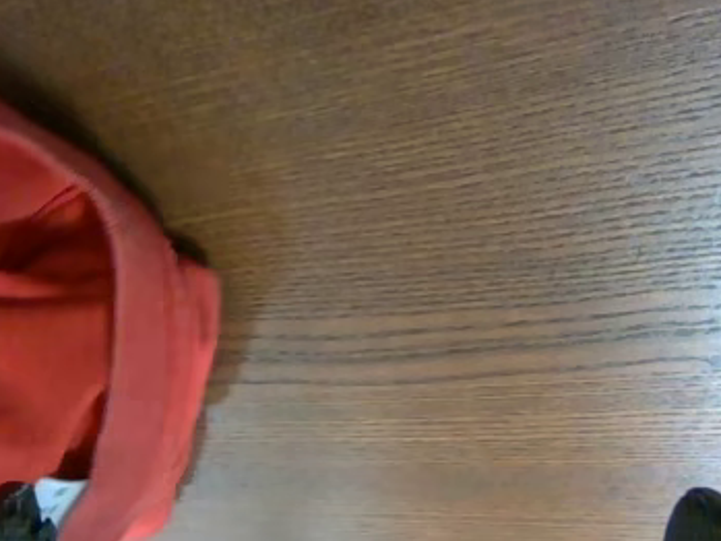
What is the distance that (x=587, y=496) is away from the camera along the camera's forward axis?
23.0cm

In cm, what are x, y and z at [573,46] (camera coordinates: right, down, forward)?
(4.6, -4.9, 14.6)

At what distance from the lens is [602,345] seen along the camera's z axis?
0.191 meters

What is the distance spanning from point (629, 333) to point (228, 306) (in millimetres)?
120

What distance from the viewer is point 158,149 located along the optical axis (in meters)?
0.185

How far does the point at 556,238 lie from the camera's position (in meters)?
0.175

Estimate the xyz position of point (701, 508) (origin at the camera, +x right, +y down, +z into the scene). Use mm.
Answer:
(45, 31, 87)

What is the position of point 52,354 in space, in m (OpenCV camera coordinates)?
(-0.083, 0.023, 0.180)

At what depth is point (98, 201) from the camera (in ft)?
0.563

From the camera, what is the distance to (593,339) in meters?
0.191

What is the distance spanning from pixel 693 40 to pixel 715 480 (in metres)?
0.142

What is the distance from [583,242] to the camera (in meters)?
0.173

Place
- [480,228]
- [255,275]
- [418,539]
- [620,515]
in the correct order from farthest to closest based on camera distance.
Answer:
[418,539], [620,515], [255,275], [480,228]

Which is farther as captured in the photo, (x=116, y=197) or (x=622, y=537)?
(x=622, y=537)

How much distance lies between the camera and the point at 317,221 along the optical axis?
0.617ft

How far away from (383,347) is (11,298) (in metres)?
0.107

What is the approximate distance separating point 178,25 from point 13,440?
0.116 m

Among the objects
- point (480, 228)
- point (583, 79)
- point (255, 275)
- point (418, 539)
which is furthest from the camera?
point (418, 539)

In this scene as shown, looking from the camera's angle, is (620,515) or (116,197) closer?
(116,197)

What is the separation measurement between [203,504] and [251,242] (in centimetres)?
14.5

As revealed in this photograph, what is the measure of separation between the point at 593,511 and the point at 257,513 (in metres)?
0.135

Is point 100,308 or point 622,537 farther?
point 622,537

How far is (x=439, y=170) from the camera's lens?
0.170 metres
